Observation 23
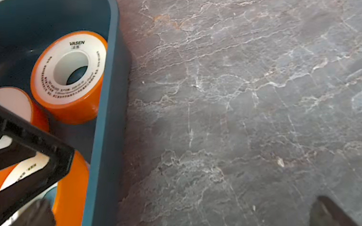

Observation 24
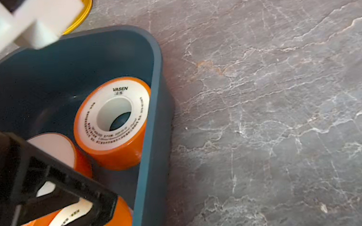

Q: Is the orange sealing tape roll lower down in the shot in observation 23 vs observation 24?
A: no
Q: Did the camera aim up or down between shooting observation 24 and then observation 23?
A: down
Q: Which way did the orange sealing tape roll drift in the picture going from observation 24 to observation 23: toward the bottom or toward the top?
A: toward the top
